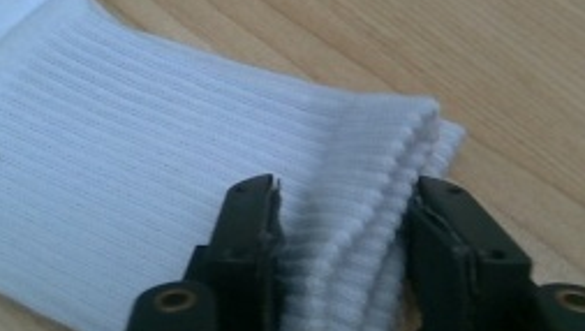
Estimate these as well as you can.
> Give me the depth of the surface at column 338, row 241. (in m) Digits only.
0.087
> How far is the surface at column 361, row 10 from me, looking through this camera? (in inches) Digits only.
5.7
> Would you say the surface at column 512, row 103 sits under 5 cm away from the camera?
no
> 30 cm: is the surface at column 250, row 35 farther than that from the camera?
no
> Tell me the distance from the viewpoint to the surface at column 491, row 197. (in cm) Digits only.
11.8
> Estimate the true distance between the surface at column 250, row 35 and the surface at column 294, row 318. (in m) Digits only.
0.088
